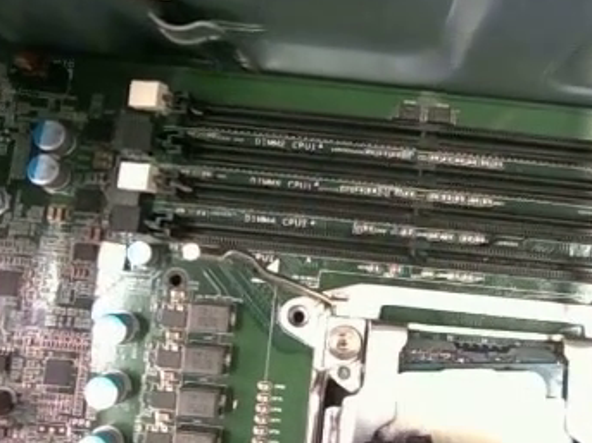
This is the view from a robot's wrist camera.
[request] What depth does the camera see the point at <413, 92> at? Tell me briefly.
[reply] The point at <413, 92> is at a depth of 7.1 inches.
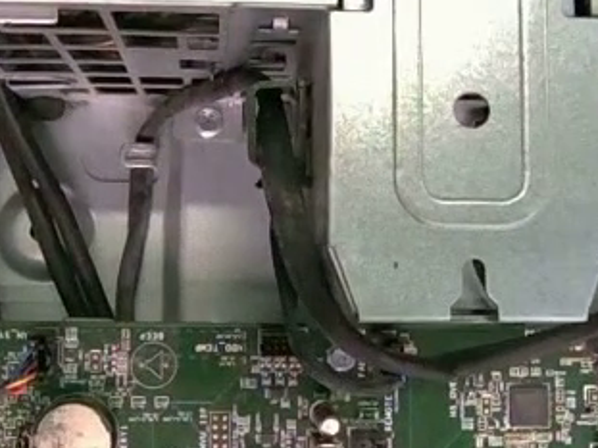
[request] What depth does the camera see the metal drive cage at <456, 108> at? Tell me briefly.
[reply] The metal drive cage at <456, 108> is at a depth of 5.2 inches.
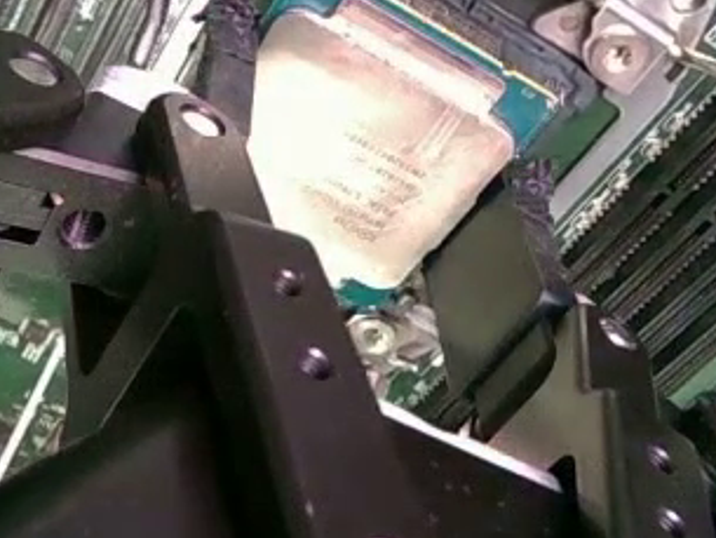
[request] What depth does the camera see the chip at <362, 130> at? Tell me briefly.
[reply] The chip at <362, 130> is at a depth of 5.7 inches.
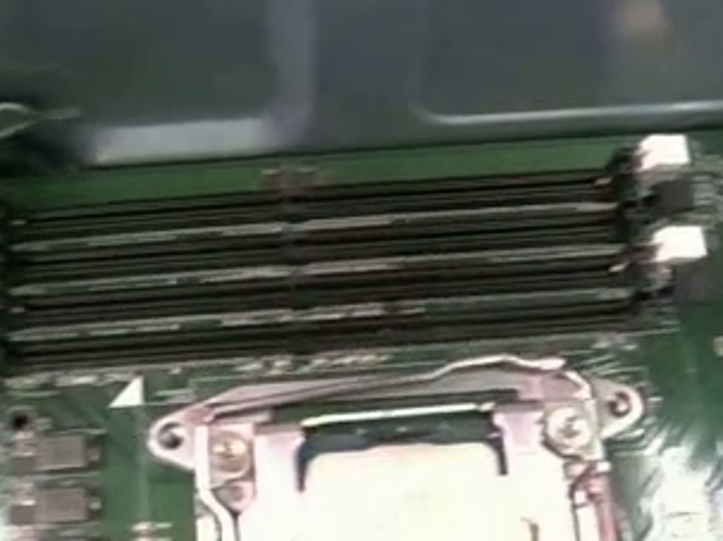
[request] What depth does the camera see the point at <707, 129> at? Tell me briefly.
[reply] The point at <707, 129> is at a depth of 8.8 inches.
